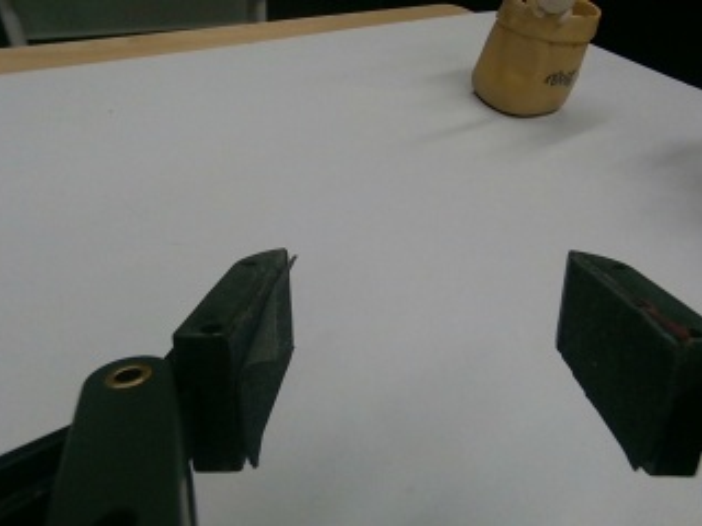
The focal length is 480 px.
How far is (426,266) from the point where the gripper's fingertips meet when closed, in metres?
0.130

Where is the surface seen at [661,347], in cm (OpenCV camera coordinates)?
(4.6, 1.3, 6.8)

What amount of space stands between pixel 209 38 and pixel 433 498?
1.501ft

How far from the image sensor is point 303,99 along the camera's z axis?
14.22 inches

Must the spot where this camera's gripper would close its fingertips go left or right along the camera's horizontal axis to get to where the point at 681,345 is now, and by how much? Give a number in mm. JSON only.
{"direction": "right", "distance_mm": 30}

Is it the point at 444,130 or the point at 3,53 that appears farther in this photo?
the point at 3,53

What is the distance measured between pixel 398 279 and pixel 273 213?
0.077 meters

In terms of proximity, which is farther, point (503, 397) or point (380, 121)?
point (380, 121)

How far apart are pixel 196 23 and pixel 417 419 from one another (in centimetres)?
178.2

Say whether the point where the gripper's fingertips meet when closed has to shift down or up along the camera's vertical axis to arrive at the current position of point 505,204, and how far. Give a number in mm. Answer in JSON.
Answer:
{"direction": "up", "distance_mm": 44}

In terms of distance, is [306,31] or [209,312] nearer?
[209,312]

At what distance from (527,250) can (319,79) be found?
0.231 m

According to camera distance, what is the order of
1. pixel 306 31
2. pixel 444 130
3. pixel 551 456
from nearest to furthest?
pixel 551 456 → pixel 444 130 → pixel 306 31

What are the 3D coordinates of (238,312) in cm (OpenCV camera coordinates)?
(-1.8, 0.8, 7.6)

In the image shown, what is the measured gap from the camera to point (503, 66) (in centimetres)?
35.9

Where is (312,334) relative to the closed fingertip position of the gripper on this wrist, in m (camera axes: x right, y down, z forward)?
(-0.032, 0.022, 0.089)

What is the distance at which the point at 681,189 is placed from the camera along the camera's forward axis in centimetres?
32.8

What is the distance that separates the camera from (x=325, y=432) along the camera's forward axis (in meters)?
0.171

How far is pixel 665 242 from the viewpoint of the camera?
279 millimetres

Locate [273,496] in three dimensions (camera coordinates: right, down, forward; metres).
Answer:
(-0.025, 0.075, 0.153)

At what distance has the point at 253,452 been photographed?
7.9cm

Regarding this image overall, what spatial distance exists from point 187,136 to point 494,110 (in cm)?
23.9

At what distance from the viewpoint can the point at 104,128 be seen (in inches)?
11.81

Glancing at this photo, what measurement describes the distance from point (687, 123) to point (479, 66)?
0.688 feet

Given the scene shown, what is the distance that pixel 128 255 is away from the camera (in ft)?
0.733

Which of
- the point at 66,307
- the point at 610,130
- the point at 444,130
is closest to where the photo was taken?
the point at 66,307

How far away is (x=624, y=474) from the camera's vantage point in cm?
17.0
